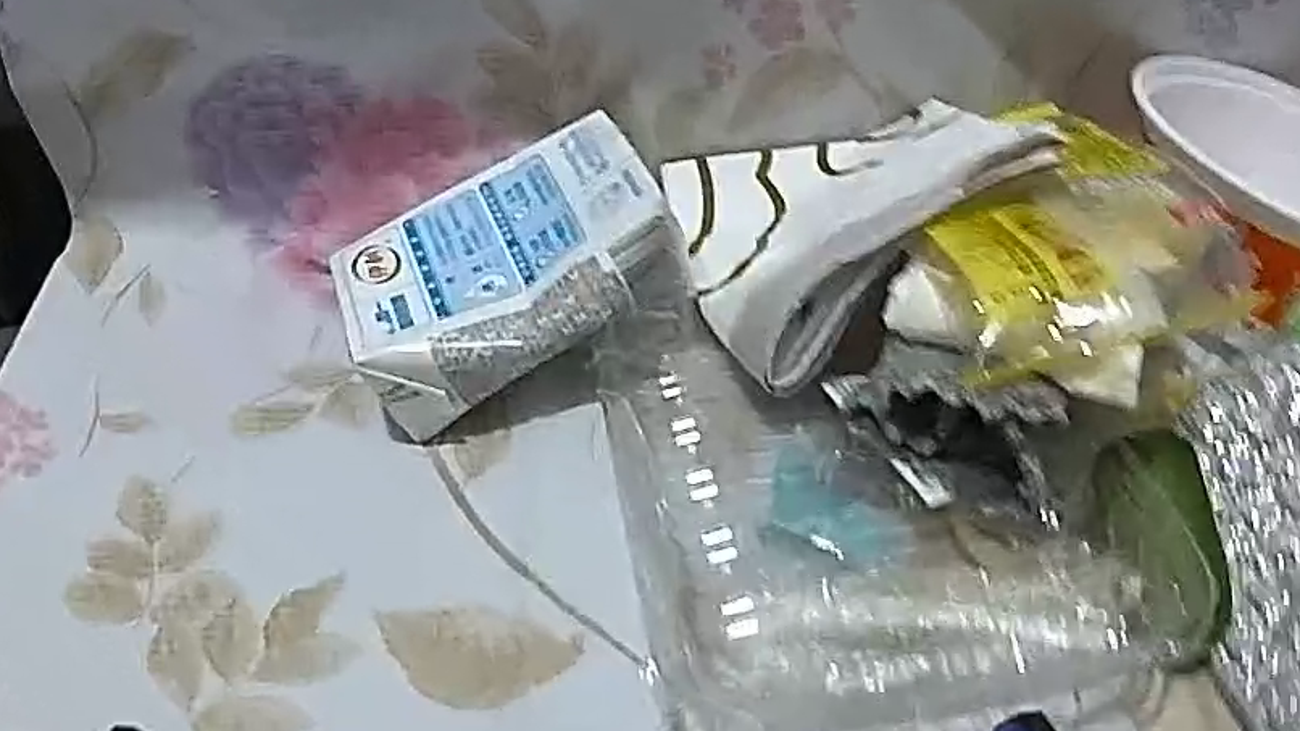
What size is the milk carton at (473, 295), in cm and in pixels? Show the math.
Physical span ≈ 10.6 cm
Edge pixels: (350, 362), (664, 193)
Span in the image = √((664 − 350)² + (362 − 193)²) = 357 px
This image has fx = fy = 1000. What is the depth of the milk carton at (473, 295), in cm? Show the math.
Distance = focal length × physical span ÷ span in the image = 1000 × 10.6 ÷ 357 = 29.7 cm
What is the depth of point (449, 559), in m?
0.28
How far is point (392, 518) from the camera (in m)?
0.29
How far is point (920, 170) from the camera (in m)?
0.26
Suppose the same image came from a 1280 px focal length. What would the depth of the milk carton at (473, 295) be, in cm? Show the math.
Distance = focal length × physical span ÷ span in the image = 1280 × 10.6 ÷ 357 = 38.0 cm
